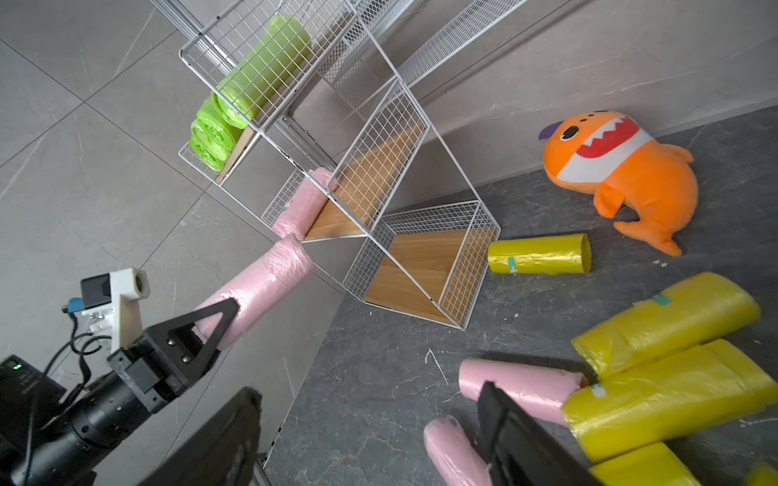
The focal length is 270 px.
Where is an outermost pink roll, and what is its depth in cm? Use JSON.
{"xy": [266, 280], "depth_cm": 30.1}
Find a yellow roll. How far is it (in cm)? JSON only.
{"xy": [674, 322], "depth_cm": 25.5}
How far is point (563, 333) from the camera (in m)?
0.353
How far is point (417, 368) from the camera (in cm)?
47.4
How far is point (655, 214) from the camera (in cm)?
32.0
